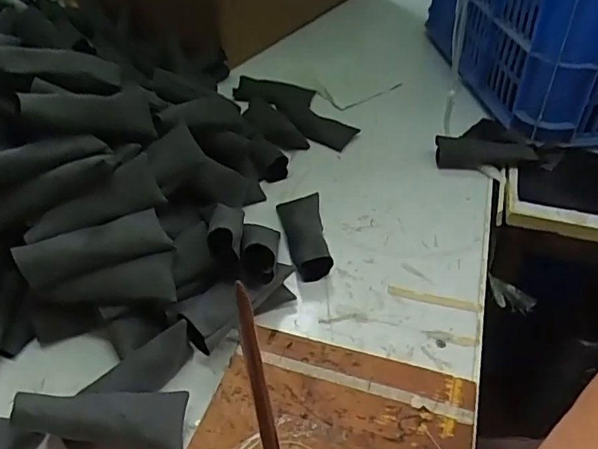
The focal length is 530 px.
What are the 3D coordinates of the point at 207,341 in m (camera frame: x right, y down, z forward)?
(-0.067, 0.086, 0.391)

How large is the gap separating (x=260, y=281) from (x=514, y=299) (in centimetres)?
32.4

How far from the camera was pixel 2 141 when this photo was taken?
1.510 feet

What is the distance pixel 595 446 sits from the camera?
24.5cm

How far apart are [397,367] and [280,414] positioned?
93 millimetres

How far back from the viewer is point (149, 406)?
1.174 ft

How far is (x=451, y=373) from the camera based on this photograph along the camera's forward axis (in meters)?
0.40

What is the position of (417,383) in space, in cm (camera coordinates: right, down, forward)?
(8.6, 11.5, 38.0)

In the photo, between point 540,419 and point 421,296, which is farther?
point 540,419

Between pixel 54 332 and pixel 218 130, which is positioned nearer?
pixel 54 332

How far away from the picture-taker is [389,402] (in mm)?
370

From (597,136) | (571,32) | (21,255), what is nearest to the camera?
(21,255)

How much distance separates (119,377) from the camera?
0.38 meters

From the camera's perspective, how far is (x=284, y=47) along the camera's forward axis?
0.71 metres

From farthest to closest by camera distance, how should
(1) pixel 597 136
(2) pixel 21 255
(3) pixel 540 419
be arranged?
(3) pixel 540 419
(1) pixel 597 136
(2) pixel 21 255

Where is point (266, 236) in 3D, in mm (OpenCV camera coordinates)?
(-31, 12, 502)

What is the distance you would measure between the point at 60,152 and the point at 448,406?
1.120 feet

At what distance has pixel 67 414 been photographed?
0.33 meters

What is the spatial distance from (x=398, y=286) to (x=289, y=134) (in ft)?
0.80

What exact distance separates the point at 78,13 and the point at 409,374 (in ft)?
2.42

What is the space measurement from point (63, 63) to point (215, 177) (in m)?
0.16

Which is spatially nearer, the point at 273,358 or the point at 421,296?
the point at 273,358

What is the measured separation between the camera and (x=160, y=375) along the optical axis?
0.38 metres
